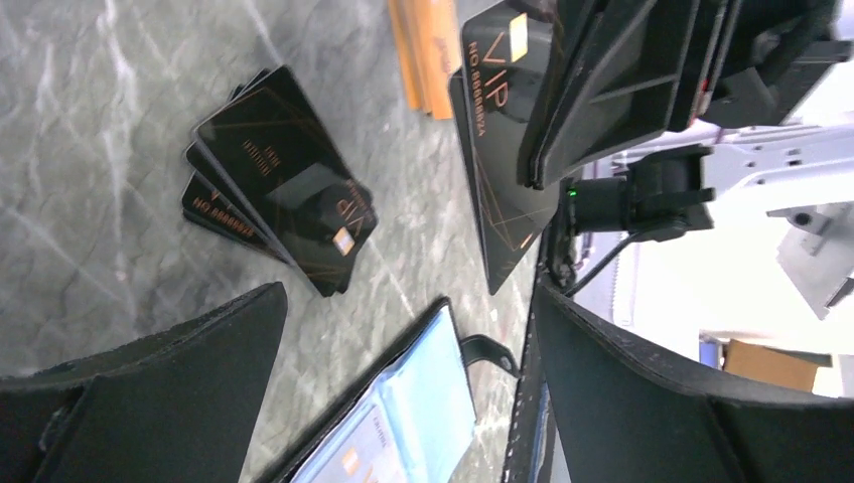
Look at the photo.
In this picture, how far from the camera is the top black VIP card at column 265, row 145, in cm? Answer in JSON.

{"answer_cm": 16.7}

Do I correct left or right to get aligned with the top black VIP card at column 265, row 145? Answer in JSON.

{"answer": "left"}

